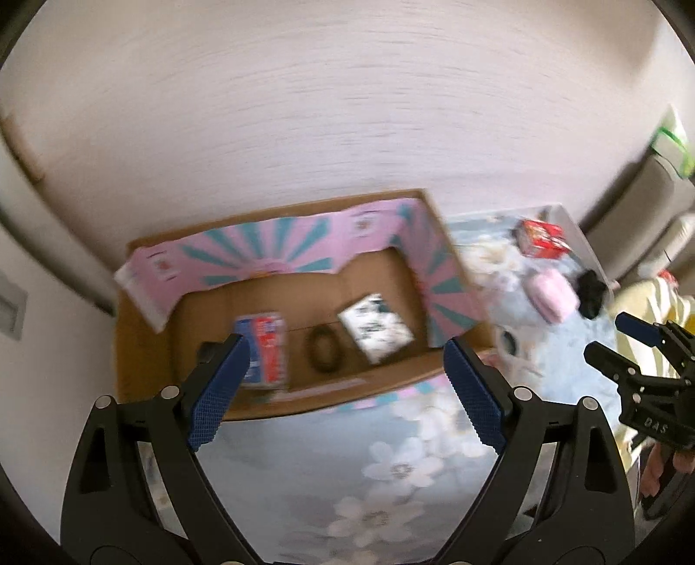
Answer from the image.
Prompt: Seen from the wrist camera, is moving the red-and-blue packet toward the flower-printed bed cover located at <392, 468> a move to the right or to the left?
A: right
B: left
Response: A

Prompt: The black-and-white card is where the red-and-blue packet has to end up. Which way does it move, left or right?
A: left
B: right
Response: B

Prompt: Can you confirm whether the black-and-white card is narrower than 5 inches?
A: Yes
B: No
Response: A

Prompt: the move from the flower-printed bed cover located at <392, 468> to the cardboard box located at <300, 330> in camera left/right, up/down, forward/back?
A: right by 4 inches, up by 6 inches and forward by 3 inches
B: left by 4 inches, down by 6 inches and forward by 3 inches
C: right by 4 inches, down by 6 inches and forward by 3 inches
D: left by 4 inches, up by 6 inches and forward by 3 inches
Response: D

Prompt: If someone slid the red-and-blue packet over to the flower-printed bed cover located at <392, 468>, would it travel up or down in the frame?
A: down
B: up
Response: A

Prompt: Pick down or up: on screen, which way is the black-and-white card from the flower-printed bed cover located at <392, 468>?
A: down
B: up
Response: B

